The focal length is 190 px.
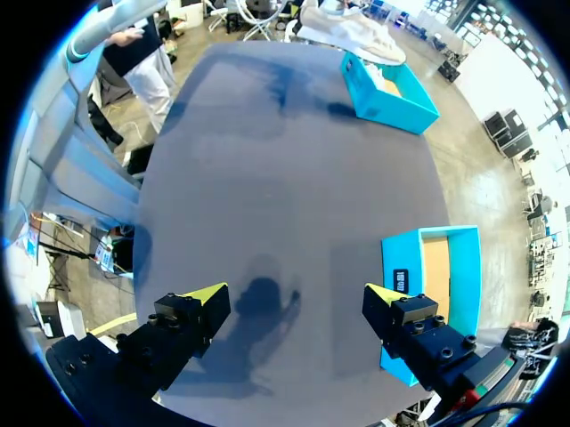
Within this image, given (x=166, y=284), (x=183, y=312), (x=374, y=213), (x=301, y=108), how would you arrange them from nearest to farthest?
(x=183, y=312), (x=166, y=284), (x=374, y=213), (x=301, y=108)

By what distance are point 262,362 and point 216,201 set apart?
1.292 feet

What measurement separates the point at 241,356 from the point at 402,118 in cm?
84.9

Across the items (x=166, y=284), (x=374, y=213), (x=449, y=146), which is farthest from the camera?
(x=449, y=146)

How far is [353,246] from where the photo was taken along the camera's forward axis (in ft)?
1.419

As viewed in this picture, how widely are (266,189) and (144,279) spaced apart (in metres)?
0.387

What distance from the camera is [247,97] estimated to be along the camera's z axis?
1.633 feet

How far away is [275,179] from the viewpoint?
443mm

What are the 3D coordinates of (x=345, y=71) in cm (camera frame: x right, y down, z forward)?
(19.8, -61.2, 58.3)

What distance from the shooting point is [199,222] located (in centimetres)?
38.9

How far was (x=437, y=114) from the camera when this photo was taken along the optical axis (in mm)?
454

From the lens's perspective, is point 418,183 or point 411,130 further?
point 411,130

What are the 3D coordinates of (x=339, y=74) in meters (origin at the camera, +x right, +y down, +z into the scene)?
(0.179, -0.613, 0.607)

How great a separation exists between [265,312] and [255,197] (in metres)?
0.262

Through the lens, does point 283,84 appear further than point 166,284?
Yes

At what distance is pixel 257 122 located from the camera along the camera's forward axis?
47.7cm

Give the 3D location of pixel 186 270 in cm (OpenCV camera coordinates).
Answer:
(-24.9, 11.7, 35.8)

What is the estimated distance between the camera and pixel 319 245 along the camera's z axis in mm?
420

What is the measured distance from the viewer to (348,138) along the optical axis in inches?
20.11

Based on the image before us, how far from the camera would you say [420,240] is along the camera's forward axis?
312mm

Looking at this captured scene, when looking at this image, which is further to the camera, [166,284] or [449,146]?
[449,146]

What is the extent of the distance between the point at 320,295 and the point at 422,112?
66.4cm

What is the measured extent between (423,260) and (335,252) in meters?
0.200
